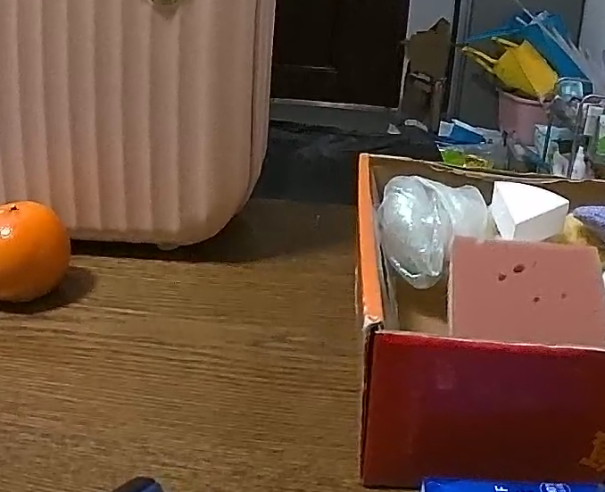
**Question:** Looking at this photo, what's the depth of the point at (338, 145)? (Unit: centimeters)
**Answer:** About 122.6 cm.

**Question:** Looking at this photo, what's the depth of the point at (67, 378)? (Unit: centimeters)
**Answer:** About 30.5 cm.

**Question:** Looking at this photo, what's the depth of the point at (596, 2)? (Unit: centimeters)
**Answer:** About 246.2 cm.

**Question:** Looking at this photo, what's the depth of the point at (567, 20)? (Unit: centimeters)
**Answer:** About 267.1 cm.

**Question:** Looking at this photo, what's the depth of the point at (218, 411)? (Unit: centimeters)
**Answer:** About 28.8 cm.

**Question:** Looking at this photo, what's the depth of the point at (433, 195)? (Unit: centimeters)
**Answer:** About 35.6 cm.

